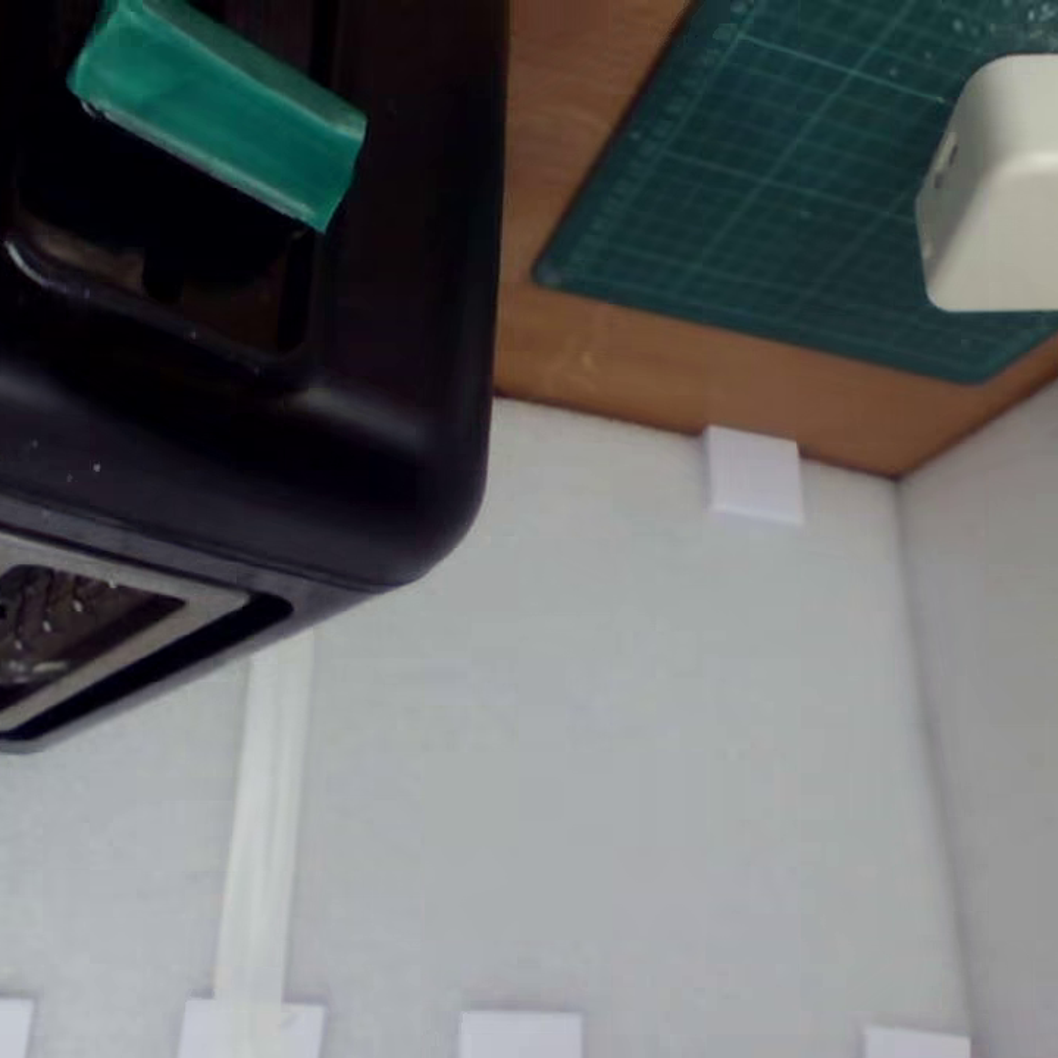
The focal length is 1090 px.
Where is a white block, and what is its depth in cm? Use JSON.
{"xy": [757, 490], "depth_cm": 79.1}
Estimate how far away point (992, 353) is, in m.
0.688
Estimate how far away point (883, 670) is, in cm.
77.3
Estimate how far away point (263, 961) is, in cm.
58.5
